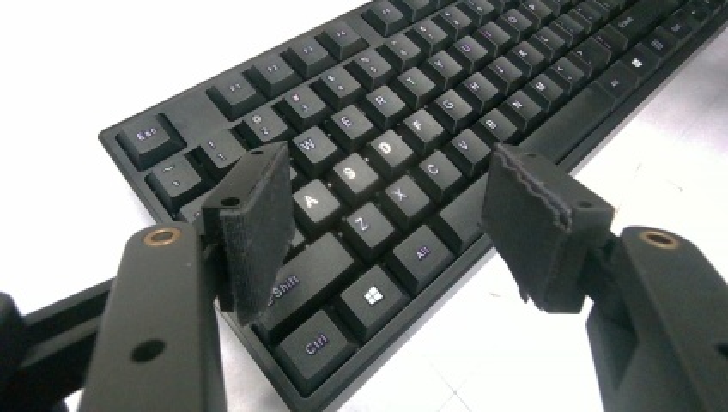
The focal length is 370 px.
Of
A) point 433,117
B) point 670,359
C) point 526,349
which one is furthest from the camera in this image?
point 433,117

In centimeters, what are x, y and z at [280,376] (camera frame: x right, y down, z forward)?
(-2.5, 5.2, 11.3)

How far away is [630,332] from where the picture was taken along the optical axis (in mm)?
65

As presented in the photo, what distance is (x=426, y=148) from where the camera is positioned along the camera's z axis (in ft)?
0.498

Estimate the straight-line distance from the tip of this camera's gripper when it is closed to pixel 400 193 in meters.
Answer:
0.034

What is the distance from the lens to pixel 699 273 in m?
0.065

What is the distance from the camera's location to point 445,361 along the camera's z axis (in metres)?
0.135

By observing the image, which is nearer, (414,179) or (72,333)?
(72,333)

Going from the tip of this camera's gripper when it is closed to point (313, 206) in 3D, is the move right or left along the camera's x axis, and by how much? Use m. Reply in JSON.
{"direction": "left", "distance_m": 0.023}

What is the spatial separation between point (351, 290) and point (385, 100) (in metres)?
0.081

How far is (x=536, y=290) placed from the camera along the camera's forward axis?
8.6cm

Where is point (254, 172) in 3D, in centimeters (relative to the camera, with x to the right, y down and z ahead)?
(-2.6, -0.8, 8.8)

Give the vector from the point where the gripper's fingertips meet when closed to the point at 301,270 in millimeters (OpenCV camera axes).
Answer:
(-26, 26, 16)

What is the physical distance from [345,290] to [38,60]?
0.579ft

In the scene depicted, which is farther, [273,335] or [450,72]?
[450,72]

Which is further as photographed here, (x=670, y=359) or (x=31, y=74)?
(x=31, y=74)

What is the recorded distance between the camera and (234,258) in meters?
0.076

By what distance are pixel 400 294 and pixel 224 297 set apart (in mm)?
64

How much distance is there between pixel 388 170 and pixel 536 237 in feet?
0.228

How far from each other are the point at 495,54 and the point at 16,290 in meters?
0.218

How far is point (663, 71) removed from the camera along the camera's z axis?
0.201 m

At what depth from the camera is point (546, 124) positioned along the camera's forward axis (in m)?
0.167

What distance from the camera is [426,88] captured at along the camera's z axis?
0.163m

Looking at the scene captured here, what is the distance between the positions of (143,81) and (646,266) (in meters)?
0.197

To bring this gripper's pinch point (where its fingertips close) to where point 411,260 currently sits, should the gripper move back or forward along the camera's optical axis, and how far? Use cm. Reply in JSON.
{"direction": "forward", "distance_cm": 2.3}

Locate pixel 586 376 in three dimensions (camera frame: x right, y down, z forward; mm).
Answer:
(83, 64, 139)

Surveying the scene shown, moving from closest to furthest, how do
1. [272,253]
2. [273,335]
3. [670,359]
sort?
[670,359] < [272,253] < [273,335]
